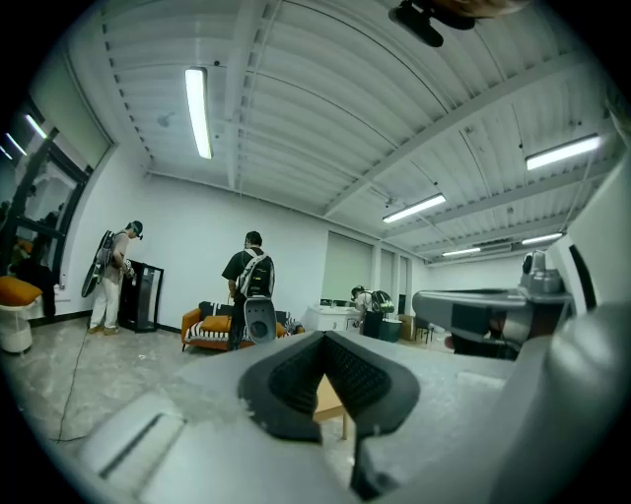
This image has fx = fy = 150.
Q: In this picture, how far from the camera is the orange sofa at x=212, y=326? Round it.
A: It's 155 centimeters away.
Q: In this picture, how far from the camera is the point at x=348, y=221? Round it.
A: It's 332 centimeters away.
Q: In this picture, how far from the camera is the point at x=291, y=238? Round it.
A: It's 283 centimeters away.
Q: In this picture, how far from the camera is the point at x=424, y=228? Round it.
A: It's 309 centimeters away.
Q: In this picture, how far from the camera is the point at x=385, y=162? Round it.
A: It's 159 centimeters away.
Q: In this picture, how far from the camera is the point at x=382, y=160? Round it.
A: It's 165 centimeters away.
